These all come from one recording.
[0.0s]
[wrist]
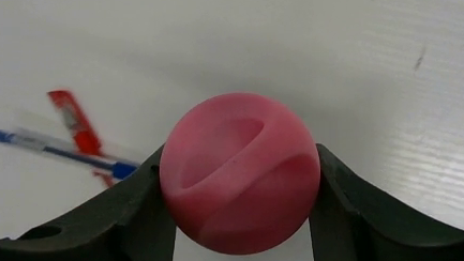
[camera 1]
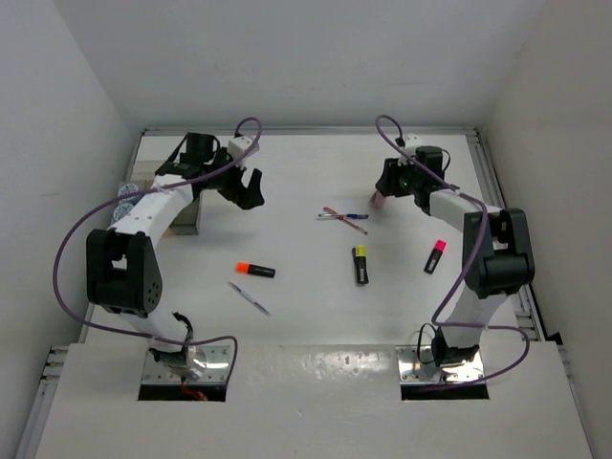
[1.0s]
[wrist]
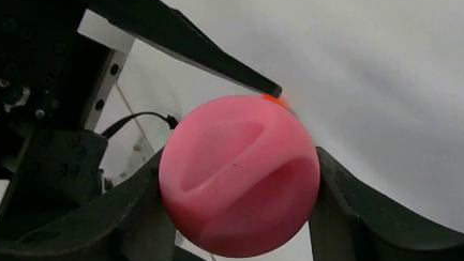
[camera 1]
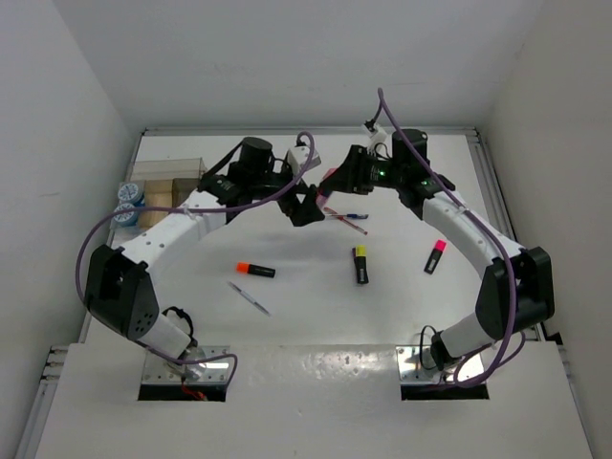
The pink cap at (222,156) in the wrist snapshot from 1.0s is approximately 42 mm in width.
